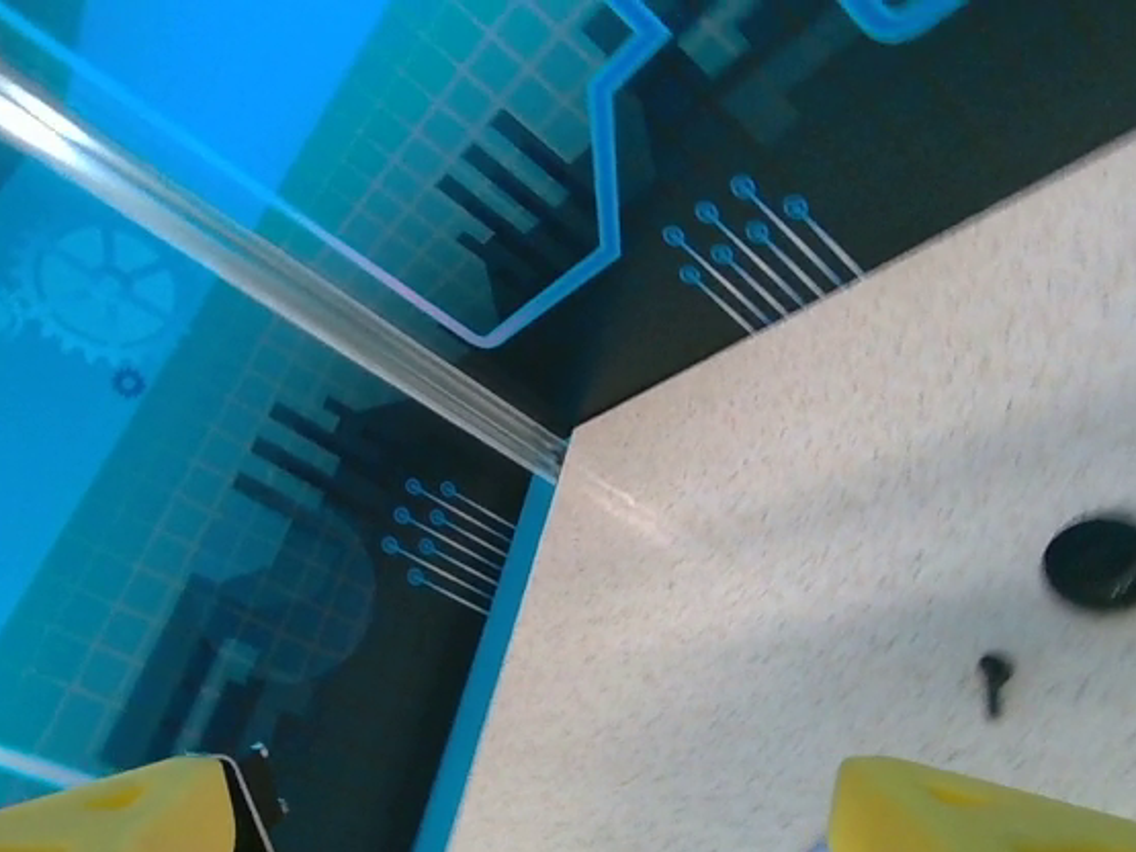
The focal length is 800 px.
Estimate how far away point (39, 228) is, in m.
0.73
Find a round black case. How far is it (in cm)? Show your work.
Location: (1104, 562)
Opposite edges: (1103, 517), (1103, 611)
Size in pixels = 611 - 517 = 94 px
Real size ≈ 4.5 cm
Depth = focal length * real size / size in pixels = 800 * 4.5 / 94 = 38.3 cm
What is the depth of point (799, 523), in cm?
56.1
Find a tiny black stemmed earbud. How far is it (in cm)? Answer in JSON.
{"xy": [991, 680], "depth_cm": 38.9}
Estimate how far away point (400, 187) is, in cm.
71.4
